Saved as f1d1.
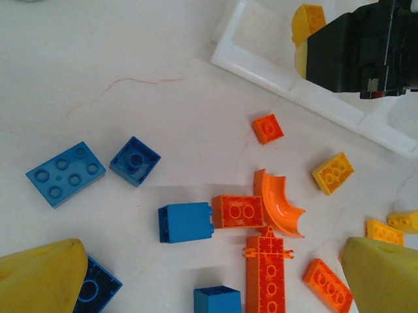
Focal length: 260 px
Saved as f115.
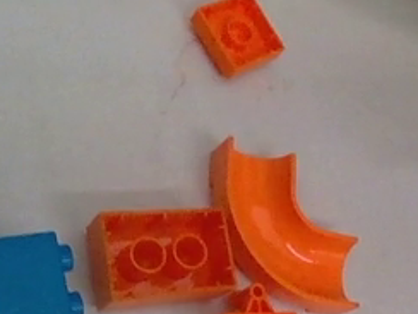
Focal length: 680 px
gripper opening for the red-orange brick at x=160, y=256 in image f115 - 0.03 meters
